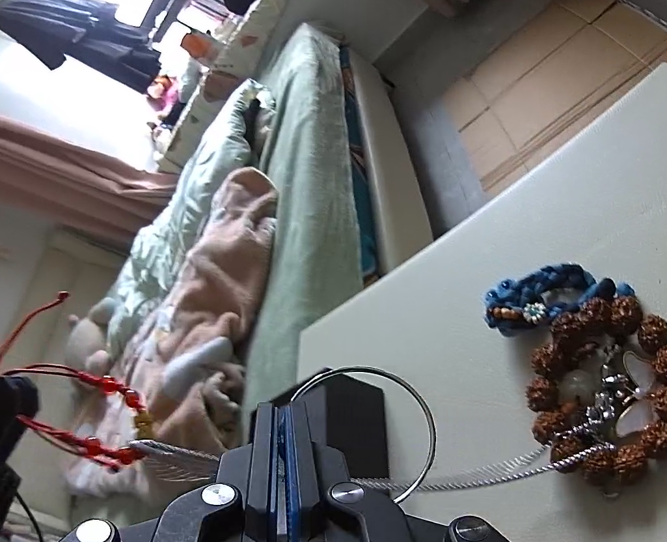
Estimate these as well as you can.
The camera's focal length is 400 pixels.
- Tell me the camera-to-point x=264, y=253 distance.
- 2.0 feet
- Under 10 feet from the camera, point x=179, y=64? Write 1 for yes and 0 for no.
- 1
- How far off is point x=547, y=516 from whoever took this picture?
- 0.5 feet
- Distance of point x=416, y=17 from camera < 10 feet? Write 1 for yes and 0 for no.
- 1
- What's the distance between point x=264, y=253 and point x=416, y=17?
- 4.7 feet
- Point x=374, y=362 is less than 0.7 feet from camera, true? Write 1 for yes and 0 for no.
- 0
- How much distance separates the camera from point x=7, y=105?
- 5.4 feet
